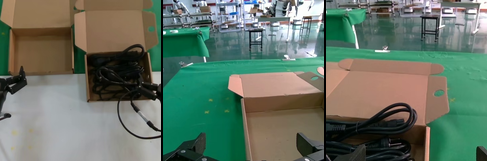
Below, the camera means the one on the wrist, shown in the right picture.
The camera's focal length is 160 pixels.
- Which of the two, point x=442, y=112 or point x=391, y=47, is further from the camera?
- Point x=391, y=47
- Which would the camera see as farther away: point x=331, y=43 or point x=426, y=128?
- Point x=331, y=43
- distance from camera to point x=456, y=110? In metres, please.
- About 0.385 m
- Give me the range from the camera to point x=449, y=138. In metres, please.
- About 0.313 m
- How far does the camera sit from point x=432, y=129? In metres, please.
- About 0.337 m
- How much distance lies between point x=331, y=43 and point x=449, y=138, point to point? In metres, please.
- About 2.979 m
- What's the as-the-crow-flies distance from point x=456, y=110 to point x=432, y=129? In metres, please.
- About 0.089 m
